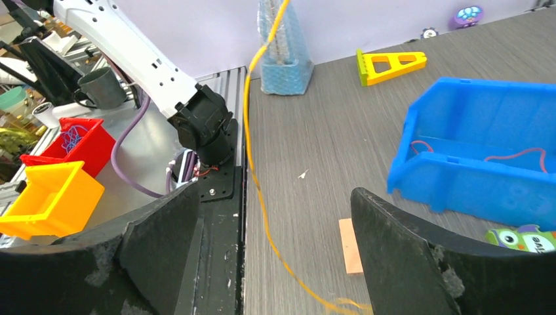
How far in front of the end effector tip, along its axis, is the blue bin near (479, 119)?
~21.7 cm
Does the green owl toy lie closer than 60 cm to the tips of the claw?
yes
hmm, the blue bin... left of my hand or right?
right
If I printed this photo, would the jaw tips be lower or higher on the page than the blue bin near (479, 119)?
lower
